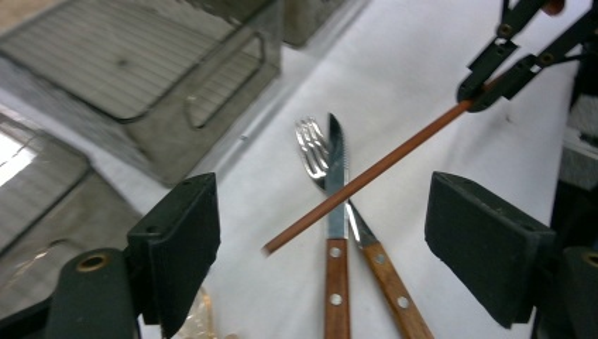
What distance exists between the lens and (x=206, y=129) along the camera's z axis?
0.706 ft

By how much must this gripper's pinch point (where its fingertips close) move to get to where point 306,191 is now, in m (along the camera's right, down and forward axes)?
(-0.004, 0.008, 0.110)

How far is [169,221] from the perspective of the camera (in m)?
0.07

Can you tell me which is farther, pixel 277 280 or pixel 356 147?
pixel 356 147

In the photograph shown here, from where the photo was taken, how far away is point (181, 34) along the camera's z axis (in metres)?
0.31

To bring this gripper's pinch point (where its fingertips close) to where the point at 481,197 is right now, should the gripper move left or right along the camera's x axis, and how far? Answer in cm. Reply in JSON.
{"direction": "right", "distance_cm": 3.8}

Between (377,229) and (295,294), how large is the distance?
0.07 meters

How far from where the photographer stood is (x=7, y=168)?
0.724 ft

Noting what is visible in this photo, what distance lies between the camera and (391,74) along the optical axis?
0.29 metres

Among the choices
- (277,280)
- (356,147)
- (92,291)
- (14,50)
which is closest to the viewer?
(92,291)

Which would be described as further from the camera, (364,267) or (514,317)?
(364,267)

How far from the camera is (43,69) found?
27.1 cm

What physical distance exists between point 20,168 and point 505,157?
1.217 ft

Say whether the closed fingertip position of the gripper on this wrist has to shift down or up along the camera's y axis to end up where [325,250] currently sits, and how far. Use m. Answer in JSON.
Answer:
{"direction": "down", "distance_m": 0.046}

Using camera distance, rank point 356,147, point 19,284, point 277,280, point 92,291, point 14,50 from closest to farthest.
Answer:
point 92,291
point 19,284
point 277,280
point 356,147
point 14,50

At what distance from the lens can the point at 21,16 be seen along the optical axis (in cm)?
30.2

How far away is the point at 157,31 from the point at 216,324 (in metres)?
0.28

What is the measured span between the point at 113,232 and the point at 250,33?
0.15 meters

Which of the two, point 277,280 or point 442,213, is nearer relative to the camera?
point 442,213

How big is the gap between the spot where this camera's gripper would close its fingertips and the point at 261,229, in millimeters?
105

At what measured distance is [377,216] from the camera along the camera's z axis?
215 mm

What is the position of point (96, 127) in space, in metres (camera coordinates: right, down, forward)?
(-0.126, -0.026, 0.189)

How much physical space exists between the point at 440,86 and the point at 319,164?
0.487 ft

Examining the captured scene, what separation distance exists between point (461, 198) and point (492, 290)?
0.076 feet

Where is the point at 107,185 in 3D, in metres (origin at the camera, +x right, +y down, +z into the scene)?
(-0.097, 0.008, 0.154)

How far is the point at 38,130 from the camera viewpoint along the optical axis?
23.9 centimetres

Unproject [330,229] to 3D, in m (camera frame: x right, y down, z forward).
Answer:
(0.021, 0.039, 0.200)
